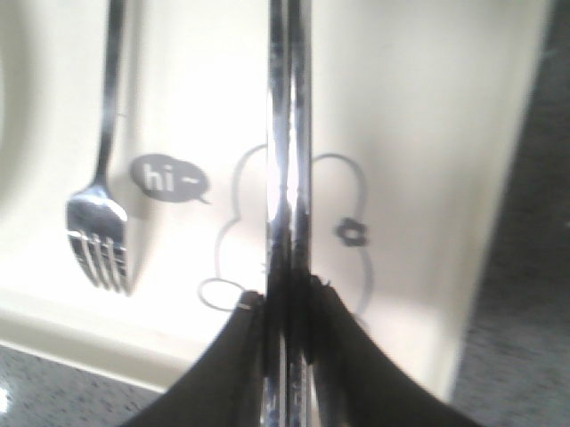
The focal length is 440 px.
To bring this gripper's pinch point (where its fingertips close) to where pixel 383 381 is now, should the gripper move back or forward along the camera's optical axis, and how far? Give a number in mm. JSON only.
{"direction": "back", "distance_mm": 44}

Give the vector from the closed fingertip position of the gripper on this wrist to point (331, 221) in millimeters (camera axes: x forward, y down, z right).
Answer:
(42, -25, 15)

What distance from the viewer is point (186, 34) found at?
15.4cm

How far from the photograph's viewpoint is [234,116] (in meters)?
0.157

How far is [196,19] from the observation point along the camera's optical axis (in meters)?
0.152

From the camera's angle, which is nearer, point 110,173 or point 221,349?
point 221,349

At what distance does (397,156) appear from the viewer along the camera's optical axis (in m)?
0.148

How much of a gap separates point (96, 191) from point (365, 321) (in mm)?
110

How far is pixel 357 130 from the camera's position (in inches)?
5.88

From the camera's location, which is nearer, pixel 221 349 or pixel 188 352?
pixel 221 349

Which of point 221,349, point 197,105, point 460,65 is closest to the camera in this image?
point 221,349

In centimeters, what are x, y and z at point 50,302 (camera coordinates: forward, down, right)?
(19.3, 4.4, -10.1)

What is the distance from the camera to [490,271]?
15.2 centimetres

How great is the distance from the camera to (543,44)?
0.441ft

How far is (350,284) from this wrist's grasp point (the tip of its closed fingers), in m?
0.051

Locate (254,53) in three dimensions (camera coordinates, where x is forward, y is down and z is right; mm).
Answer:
(151, -51, -10)

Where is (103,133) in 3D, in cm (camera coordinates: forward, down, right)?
(16.6, -2.6, -6.7)

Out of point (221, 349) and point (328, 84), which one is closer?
point (221, 349)

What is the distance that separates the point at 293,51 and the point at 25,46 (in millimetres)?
121

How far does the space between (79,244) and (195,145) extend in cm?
5.9

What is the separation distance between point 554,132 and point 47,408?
242mm

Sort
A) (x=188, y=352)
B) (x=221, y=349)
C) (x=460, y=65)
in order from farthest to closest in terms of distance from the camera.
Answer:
(x=188, y=352)
(x=460, y=65)
(x=221, y=349)

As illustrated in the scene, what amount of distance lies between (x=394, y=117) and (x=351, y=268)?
0.055 meters

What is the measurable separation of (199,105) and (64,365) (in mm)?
137

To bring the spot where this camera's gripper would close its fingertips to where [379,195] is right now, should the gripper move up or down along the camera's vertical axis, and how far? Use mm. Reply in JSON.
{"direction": "up", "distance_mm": 35}

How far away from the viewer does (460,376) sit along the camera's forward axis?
164mm

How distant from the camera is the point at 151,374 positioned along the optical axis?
0.184 metres
